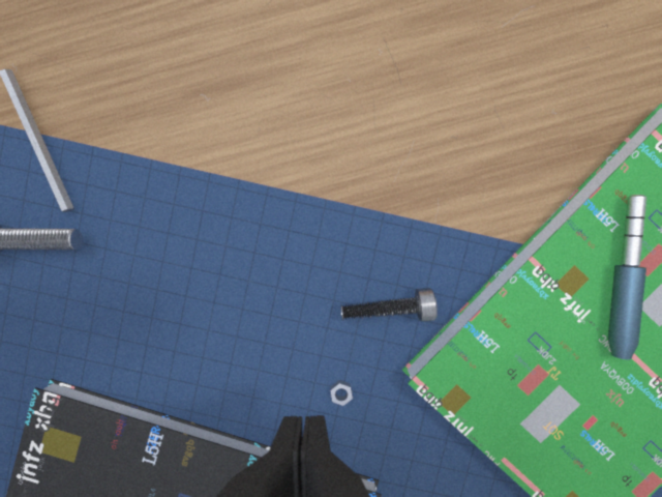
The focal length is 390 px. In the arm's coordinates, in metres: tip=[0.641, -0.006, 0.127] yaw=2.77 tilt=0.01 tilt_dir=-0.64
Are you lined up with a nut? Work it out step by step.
Nut: pixel (341, 399)
Going straight down, the gripper lands at: (314, 371)
Gap right in the picture ≈ 0.012 m
Gap up in the picture ≈ -0.012 m
Picture right, in the arm's axes = (cos(yaw), sin(yaw)) = (cos(2.77), sin(2.77)) = (-0.932, 0.363)
Picture up, in the arm's axes = (-sin(yaw), cos(yaw)) = (-0.363, -0.932)
Move = gap right * picture right + gap up * picture up = 0.012 * (-0.932, 0.363) + (-0.012) * (-0.363, -0.932) = (-0.007, 0.016) m
Goal = tip + move = (0.641, -0.006) + (-0.007, 0.016) = (0.634, 0.010) m
Length of the move = sqrt((-0.007)^2 + 0.016^2) = 0.017 m
Lined up (within 0.02 m)? 0.017 < 0.02, so yes
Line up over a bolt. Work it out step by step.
Bolt: pixel (405, 305)
Going straight down, the gripper lands at: (314, 371)
Gap right in the picture ≈ 0.042 m
Gap up in the picture ≈ 0.035 m
Picture right, in the arm's axes = (cos(yaw), sin(yaw)) = (cos(2.77), sin(2.77)) = (-0.932, 0.363)
Picture up, in the arm's axes = (-sin(yaw), cos(yaw)) = (-0.363, -0.932)
Move = gap right * picture right + gap up * picture up = 0.042 * (-0.932, 0.363) + 0.035 * (-0.363, -0.932) = (-0.052, -0.017) m
Goal = tip + move = (0.641, -0.006) + (-0.052, -0.017) = (0.589, -0.023) m
Length of the move = sqrt((-0.052)^2 + (-0.017)^2) = 0.055 m
Lined up already (within 0.02 m)? 0.055 >= 0.02, so no
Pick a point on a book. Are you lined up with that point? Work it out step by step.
Book: pixel (555, 349)
Going straight down, the gripper lands at: (314, 371)
Gap right in the picture ≈ 0.108 m
Gap up in the picture ≈ 0.015 m
Picture right, in the arm's axes = (cos(yaw), sin(yaw)) = (cos(2.77), sin(2.77)) = (-0.932, 0.363)
Picture up, in the arm's axes = (-sin(yaw), cos(yaw)) = (-0.363, -0.932)
Move = gap right * picture right + gap up * picture up = 0.108 * (-0.932, 0.363) + 0.015 * (-0.363, -0.932) = (-0.106, 0.025) m
Goal = tip + move = (0.641, -0.006) + (-0.106, 0.025) = (0.535, 0.019) m
Length of the move = sqrt((-0.106)^2 + 0.025^2) = 0.109 m
Lined up (within 0.02 m)? 0.109 >= 0.02, so no
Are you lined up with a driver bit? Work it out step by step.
Driver bit: pixel (36, 140)
Going straight down, the gripper lands at: (314, 371)
Gap right in the picture ≈ -0.125 m
Gap up in the picture ≈ 0.113 m
Picture right, in the arm's axes = (cos(yaw), sin(yaw)) = (cos(2.77), sin(2.77)) = (-0.932, 0.363)
Picture up, in the arm's axes = (-sin(yaw), cos(yaw)) = (-0.363, -0.932)
Move = gap right * picture right + gap up * picture up = -0.125 * (-0.932, 0.363) + 0.113 * (-0.363, -0.932) = (0.075, -0.151) m
Goal = tip + move = (0.641, -0.006) + (0.075, -0.151) = (0.716, -0.157) m
Length of the move = sqrt(0.075^2 + (-0.151)^2) = 0.169 m
Lined up (within 0.02 m)? 0.169 >= 0.02, so no
